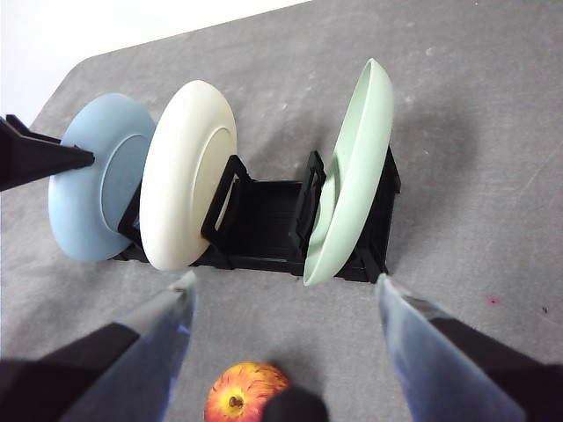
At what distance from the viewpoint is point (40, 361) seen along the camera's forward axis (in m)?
0.060

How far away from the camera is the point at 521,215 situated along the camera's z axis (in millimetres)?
363

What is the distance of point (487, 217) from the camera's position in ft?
1.228

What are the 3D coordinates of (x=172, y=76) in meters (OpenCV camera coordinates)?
(-0.218, -0.251, 0.750)

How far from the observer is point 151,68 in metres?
0.802

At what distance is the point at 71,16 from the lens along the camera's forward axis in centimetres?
86.4

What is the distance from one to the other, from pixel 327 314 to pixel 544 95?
0.323 meters

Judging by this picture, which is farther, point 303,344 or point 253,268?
point 253,268

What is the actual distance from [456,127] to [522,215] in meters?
0.128

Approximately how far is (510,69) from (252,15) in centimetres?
48.7

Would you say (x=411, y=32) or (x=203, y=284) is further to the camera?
(x=411, y=32)

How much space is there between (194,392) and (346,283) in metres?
0.184

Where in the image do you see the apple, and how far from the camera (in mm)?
(245,390), 311 mm

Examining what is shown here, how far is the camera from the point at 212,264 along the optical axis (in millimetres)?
464

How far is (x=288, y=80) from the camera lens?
0.609 m

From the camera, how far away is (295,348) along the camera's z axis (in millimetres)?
379

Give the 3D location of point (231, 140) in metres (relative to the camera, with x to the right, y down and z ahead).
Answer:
(-0.062, -0.076, 0.432)

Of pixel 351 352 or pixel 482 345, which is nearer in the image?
pixel 482 345
